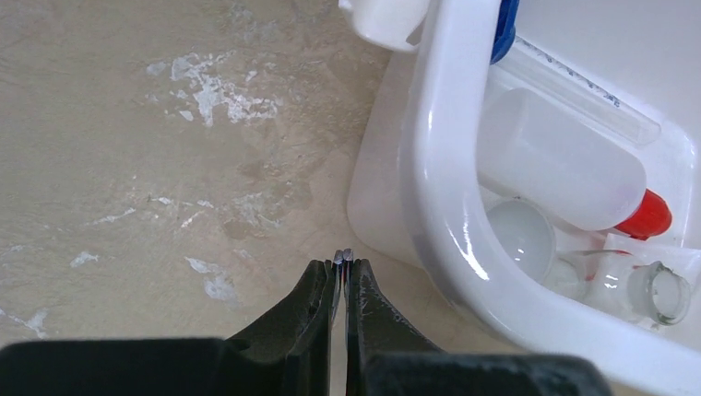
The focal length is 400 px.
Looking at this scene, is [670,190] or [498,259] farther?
[670,190]

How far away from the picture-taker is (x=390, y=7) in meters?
0.116

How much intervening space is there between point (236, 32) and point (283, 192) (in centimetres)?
10.6

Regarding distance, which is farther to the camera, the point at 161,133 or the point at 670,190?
the point at 670,190

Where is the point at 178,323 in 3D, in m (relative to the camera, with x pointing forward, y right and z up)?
(0.228, -0.098, -0.072)

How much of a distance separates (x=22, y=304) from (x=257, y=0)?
0.221 meters

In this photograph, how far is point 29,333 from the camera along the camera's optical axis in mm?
211

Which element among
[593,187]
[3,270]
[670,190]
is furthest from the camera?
[670,190]

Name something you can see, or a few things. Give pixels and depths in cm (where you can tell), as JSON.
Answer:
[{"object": "white bin", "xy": [438, 161], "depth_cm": 8.1}, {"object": "squeeze bottle", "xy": [558, 166], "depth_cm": 24.5}, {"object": "round clear dish", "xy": [521, 235]}, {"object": "thin blue-ended tube", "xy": [576, 87], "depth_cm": 29.9}, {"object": "tiny glass jar", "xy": [655, 290]}]

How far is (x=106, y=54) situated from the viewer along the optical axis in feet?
0.770

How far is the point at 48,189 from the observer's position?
0.221 metres

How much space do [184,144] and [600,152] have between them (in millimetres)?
254

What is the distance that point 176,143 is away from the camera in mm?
238

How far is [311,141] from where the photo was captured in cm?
25.7

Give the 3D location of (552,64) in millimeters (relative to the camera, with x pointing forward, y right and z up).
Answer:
(285, 148, 98)

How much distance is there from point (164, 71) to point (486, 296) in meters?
0.234

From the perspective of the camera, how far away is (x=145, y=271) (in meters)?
0.227

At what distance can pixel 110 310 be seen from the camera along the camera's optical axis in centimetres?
22.1
